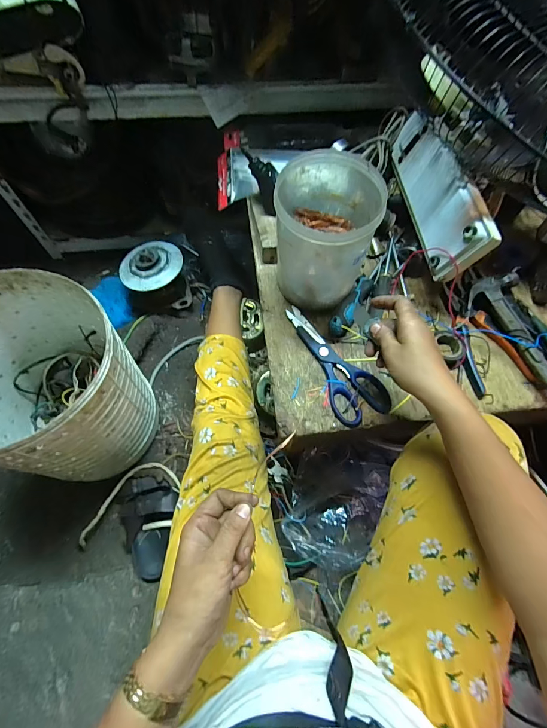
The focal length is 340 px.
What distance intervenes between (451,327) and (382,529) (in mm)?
321

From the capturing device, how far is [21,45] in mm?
522

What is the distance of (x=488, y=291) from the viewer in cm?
53.1

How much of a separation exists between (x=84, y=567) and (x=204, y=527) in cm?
54.4

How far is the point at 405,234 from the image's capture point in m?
0.619

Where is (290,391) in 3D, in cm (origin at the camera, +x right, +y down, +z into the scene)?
(2.5, 4.0, 49.6)

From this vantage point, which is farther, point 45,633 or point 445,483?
point 45,633

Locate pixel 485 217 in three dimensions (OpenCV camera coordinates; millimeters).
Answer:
(276, -192, 446)

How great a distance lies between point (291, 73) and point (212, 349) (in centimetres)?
52.2

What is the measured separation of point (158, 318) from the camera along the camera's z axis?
34.18 inches

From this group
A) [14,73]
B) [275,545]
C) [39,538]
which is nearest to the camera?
[275,545]

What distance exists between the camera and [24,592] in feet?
2.126

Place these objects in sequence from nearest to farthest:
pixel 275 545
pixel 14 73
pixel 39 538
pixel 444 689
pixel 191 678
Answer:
pixel 191 678
pixel 444 689
pixel 275 545
pixel 14 73
pixel 39 538

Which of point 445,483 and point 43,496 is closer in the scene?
point 445,483

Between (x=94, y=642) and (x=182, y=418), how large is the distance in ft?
1.431

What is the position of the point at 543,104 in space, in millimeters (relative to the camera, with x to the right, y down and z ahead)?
(351, -339, 445)

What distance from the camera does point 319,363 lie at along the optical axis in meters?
0.511

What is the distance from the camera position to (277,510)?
2.279ft

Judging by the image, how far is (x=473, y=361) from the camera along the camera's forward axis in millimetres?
510

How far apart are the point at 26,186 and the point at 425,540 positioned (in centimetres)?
100.3

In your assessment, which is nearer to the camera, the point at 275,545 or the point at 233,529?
the point at 233,529

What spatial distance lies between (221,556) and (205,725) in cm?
20.7

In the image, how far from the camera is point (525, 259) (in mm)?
576
